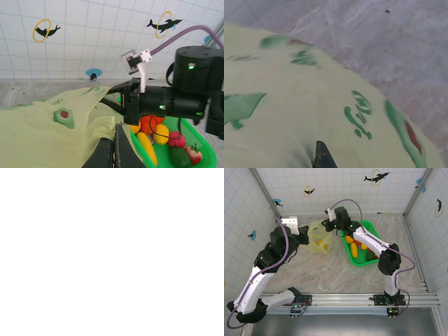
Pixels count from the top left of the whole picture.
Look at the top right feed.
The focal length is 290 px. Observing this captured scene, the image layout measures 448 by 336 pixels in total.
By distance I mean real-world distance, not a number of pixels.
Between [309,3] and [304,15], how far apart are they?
0.03 m

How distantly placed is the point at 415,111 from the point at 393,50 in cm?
10.7

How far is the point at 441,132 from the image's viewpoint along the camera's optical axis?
14.65 inches

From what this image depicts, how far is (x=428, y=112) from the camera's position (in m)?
0.39

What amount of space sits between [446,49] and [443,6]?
0.296 feet

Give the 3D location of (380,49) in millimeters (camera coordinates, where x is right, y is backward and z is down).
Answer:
(70, -462, -55)

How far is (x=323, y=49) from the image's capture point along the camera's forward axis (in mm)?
491

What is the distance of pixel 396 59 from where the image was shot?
1.460ft

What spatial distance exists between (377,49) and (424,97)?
10.8 cm

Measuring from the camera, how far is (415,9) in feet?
1.60

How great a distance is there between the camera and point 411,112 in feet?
1.30

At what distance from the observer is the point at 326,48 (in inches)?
19.35

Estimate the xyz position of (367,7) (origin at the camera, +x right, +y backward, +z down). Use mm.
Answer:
(57, -520, -137)

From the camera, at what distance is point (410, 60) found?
438 millimetres

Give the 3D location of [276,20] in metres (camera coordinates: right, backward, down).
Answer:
(-0.120, -0.565, -0.126)

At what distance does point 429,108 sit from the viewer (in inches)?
15.43
